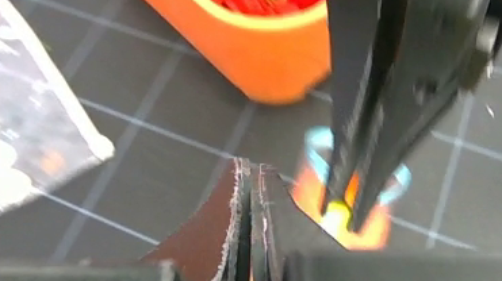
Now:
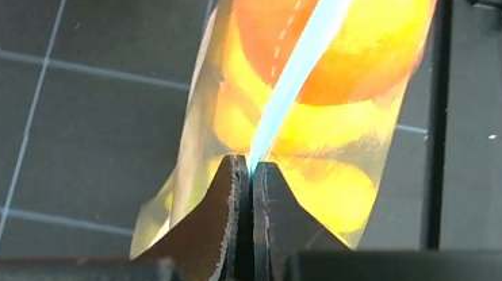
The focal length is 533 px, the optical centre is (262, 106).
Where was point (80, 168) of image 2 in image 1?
hidden
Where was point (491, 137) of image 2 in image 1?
out of view
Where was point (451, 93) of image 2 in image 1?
out of view
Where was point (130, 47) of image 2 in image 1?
[285, 156]
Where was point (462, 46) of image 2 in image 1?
out of view
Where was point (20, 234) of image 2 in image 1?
hidden
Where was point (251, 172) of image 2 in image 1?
moved
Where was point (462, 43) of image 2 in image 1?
out of view
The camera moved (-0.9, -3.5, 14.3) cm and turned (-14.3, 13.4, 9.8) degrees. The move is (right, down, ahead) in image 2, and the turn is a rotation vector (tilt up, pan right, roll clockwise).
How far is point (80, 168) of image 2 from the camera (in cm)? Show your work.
Same point in image 1: hidden, so can't triangulate
Estimated depth ≈ 36.8 cm
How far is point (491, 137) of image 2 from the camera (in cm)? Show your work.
Same point in image 1: out of view, so can't triangulate
Estimated depth ≈ 40.3 cm
